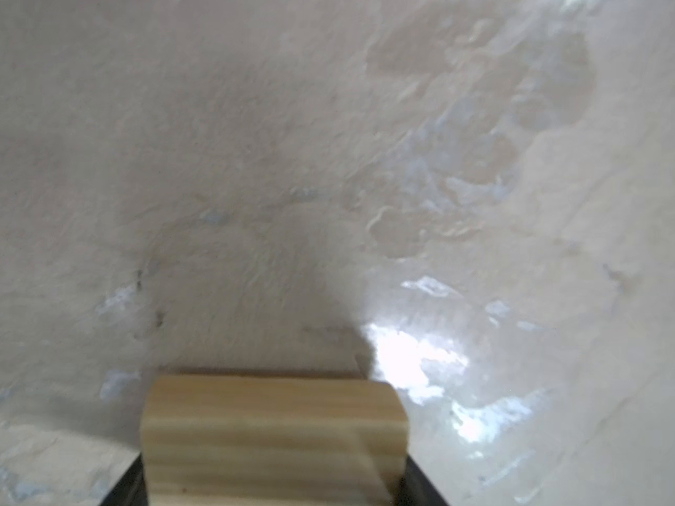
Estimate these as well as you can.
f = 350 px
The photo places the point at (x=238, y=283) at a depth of 8.4cm.
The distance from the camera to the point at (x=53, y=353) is 8.1cm.
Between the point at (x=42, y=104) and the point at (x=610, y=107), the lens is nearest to the point at (x=42, y=104).
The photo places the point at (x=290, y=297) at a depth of 8.8cm.
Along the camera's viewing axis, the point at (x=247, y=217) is 7.9cm out.
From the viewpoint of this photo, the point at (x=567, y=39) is 7.9cm away.
